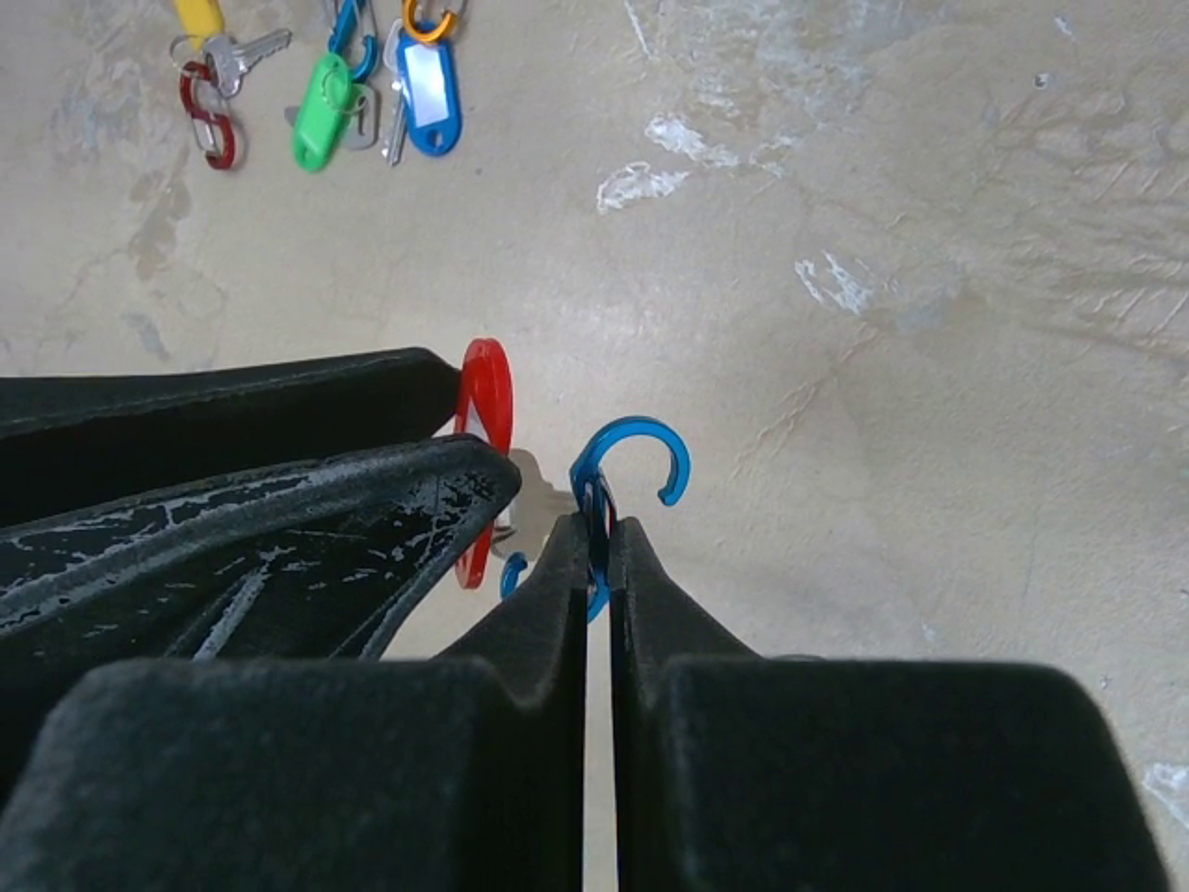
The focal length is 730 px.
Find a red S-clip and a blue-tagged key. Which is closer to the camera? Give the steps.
Red S-clip: at (485, 394), depth ≈ 11.6 cm
Blue-tagged key: at (422, 64), depth ≈ 27.2 cm
Compare the depths: 11.6 < 27.2
Answer: red S-clip
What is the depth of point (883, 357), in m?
0.22
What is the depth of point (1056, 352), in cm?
19.6
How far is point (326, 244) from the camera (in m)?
0.31
